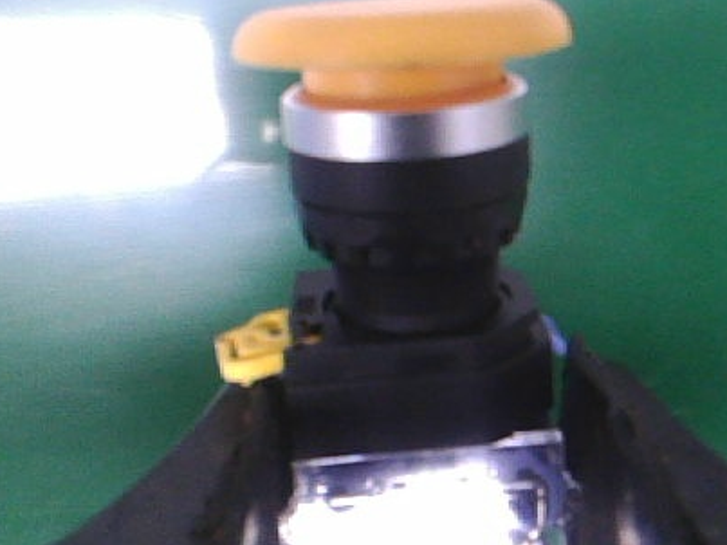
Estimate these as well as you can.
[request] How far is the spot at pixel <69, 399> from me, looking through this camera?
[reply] 210 mm
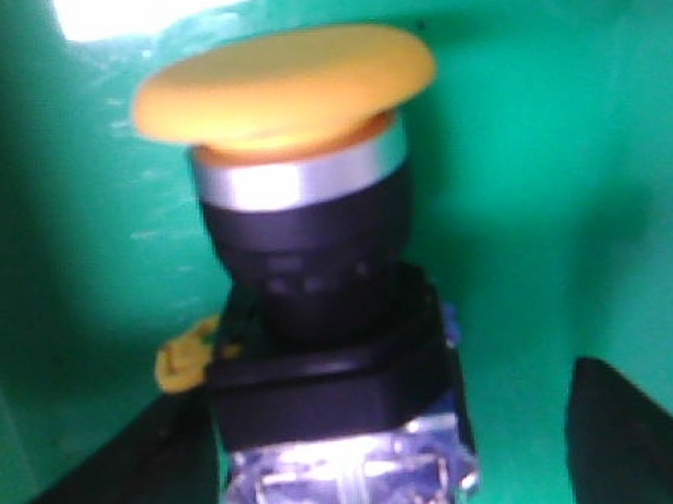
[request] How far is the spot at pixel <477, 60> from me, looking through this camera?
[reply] 115 mm
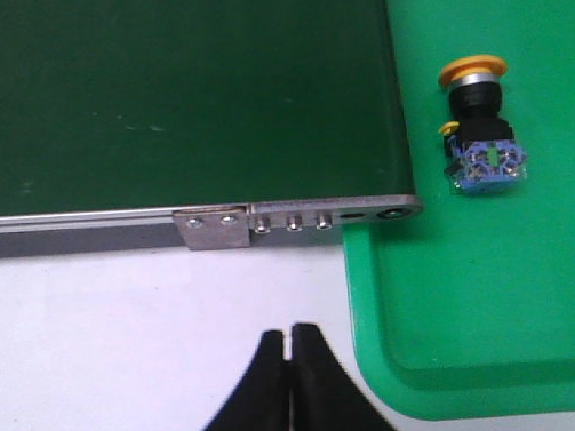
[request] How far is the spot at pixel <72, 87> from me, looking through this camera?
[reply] 261 mm
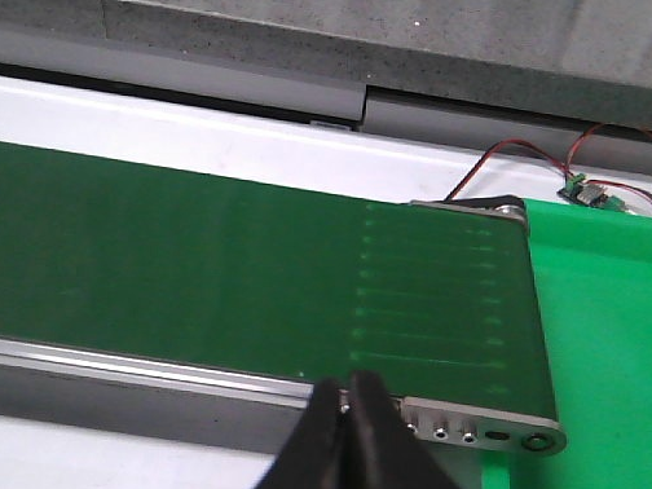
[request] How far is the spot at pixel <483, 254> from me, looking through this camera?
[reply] 385 mm
